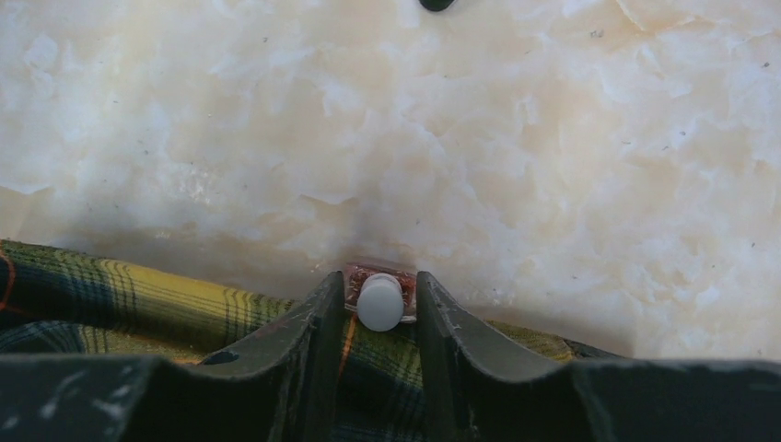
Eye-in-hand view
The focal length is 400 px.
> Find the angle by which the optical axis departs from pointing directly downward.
roughly 1 deg
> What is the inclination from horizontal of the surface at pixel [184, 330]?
roughly 9 deg
